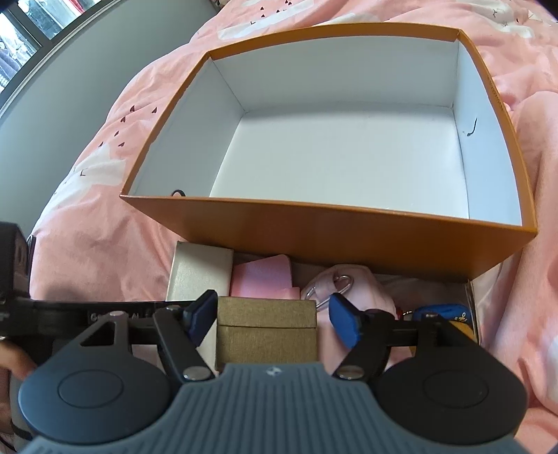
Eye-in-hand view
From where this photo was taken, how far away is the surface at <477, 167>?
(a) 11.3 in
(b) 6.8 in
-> b
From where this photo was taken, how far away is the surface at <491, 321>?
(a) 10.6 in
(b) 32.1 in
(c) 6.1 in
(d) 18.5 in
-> c
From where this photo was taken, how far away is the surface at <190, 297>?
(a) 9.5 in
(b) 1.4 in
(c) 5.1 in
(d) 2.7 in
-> a
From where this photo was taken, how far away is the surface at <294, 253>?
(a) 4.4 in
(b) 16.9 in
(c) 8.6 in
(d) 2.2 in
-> c
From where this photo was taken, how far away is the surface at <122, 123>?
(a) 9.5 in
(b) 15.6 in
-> b
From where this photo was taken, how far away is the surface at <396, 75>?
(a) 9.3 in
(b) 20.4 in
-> a
